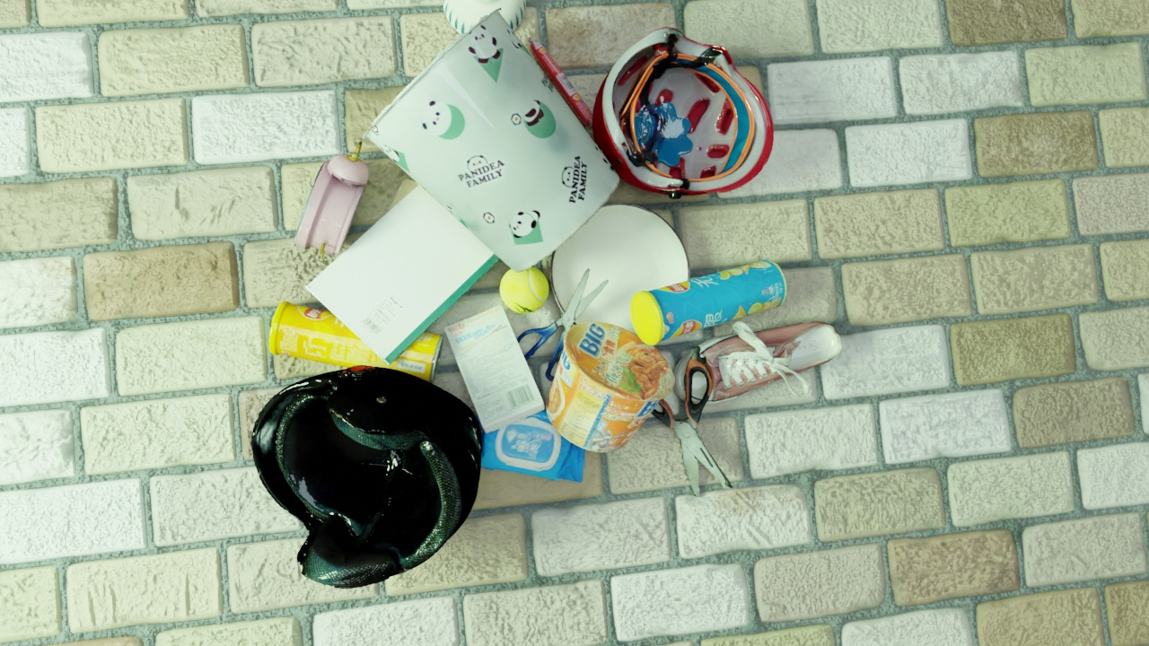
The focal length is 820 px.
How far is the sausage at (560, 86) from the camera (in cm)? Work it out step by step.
Edges: (530, 40), (591, 124)
Real size parallel to the image plane ≈ 14.3 cm
Size in pixels = √((591 − 530)² + (124 − 40)²) = 104 px
Distance from the camera = focal length × real size ÷ size in pixels = 820 × 14.3 ÷ 104 = 112.8 cm
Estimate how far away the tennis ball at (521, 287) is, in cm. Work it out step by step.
Edges: (499, 290), (549, 290)
Real size parallel to the image plane ≈ 6.8 cm
Size in pixels = 549 − 499 = 50 px
Distance from the camera = focal length × real size ÷ size in pixels = 820 × 6.8 ÷ 50 = 111.5 cm
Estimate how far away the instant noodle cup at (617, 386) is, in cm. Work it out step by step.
Edges: (609, 323), (609, 452)
Real size parallel to the image plane ≈ 16.6 cm
Size in pixels = 452 − 323 = 129 px
Distance from the camera = focal length × real size ÷ size in pixels = 820 × 16.6 ÷ 129 = 105.5 cm
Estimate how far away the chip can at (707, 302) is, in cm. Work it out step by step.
Edges: (631, 322), (786, 282)
Real size parallel to the image plane ≈ 21.2 cm
Size in pixels = √((786 − 631)² + (322 − 282)²) = 160 px
Distance from the camera = focal length × real size ÷ size in pixels = 820 × 21.2 ÷ 160 = 108.7 cm
